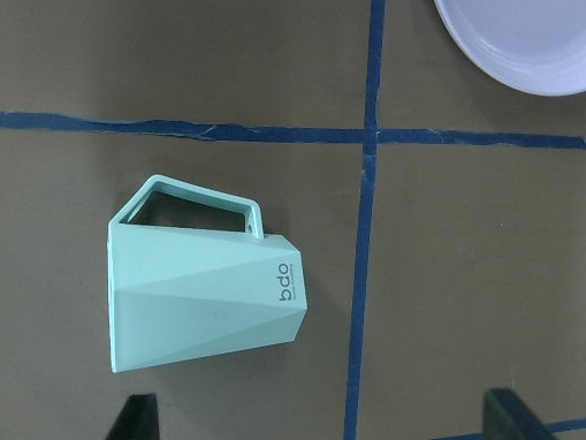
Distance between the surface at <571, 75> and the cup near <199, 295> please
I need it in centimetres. 29.9 cm
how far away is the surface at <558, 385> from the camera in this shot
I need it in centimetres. 45.1 cm
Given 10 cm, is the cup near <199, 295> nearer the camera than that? no
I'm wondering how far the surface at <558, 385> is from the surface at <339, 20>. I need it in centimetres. 34.5 cm
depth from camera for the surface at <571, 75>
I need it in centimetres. 37.8 cm
